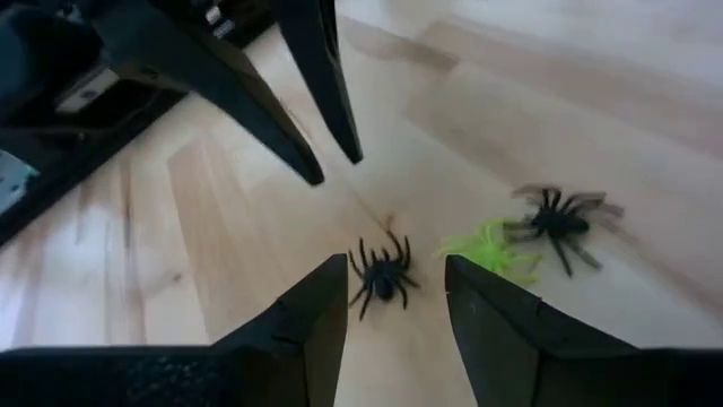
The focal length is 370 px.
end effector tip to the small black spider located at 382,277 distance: 2.7 cm.
